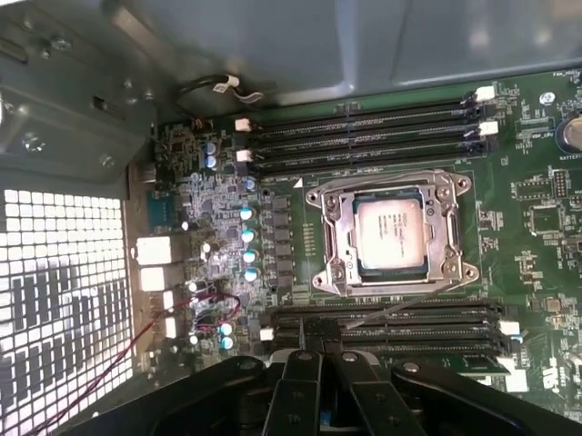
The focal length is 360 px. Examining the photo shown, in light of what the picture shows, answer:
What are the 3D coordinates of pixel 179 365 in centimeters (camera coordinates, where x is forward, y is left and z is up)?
(25.4, 8.0, -10.2)

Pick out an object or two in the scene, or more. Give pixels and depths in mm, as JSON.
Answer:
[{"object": "cpu cover", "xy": [446, 238], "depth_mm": 217}]

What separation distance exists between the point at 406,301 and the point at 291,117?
0.465 feet

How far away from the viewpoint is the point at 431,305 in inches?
8.75

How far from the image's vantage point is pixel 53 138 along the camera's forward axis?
0.503ft

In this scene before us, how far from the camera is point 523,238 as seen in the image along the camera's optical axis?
0.708 feet

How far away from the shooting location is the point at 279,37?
16.6 cm

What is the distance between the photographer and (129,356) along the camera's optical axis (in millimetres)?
221

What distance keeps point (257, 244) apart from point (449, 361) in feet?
0.460

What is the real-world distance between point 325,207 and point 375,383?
14.6 cm

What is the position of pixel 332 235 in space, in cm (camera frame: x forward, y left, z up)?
(23.3, -2.6, -0.9)

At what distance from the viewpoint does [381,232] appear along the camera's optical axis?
0.735 ft

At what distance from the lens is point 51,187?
174mm

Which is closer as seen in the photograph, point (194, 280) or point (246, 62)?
point (246, 62)

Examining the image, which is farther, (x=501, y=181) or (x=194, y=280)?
(x=194, y=280)

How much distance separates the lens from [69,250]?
0.598 ft

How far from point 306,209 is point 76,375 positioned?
0.159 metres
